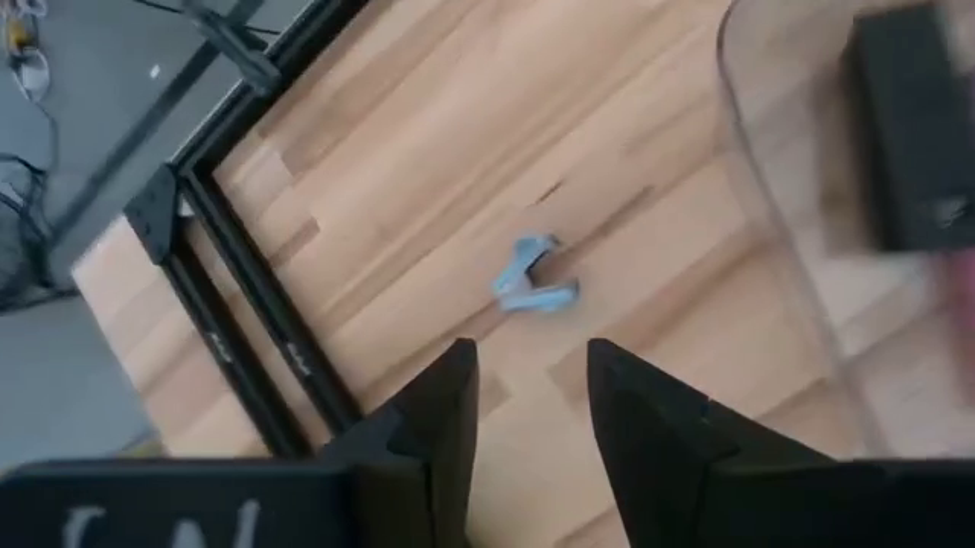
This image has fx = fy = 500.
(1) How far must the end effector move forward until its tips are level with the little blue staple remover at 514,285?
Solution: 8 inches
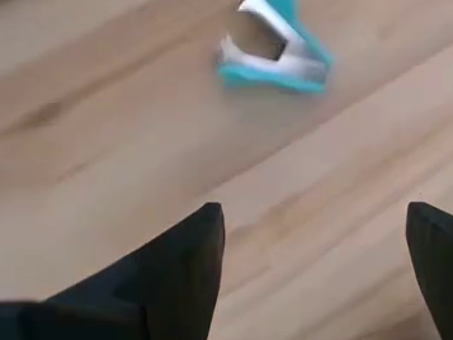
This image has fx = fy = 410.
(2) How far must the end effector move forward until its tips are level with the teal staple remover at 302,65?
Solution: 4 inches
